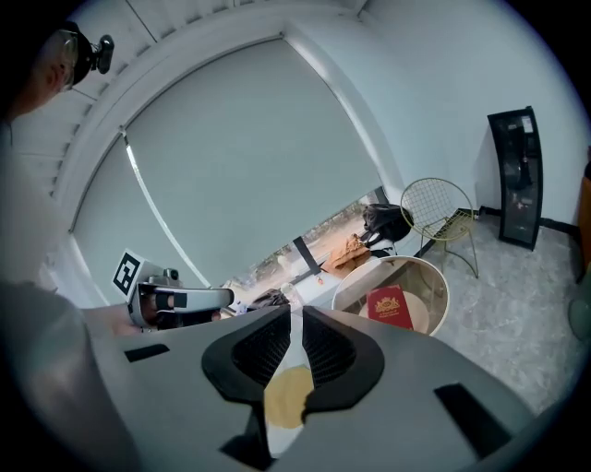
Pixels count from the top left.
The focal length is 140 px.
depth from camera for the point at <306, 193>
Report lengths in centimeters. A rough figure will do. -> about 96 cm
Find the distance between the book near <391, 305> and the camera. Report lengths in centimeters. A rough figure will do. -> about 49 cm
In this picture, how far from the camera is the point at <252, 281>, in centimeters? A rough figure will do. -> about 147 cm
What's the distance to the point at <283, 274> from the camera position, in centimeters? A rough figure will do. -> about 148 cm
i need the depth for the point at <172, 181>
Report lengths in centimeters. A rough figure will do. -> about 76 cm
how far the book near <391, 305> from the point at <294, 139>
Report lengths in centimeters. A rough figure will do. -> about 113 cm
